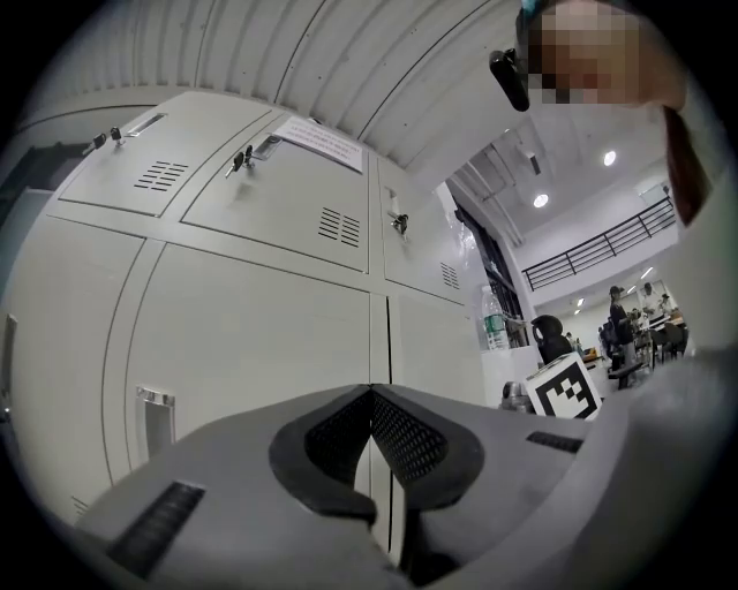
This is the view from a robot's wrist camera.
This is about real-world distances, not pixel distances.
how far away is the spot at (x=437, y=309) from the spot at (x=248, y=364) 31.6 centimetres.
What's the distance from my viewpoint to the spot at (x=437, y=309)? 33.0 centimetres.
How far is the spot at (x=287, y=244) from me, looking through this camera? 20.6 centimetres.
How far is the spot at (x=361, y=210) from me, looking through this camera? 31.0 centimetres.
the depth at the spot at (x=428, y=219)? 46.1 centimetres.
camera to the spot at (x=465, y=187) distance pls 359.0 centimetres.
Find the distance between the spot at (x=210, y=249) and the camera. 14.9 centimetres.
Checking: how far is the spot at (x=248, y=364) from my camera right now? 14.0 centimetres.
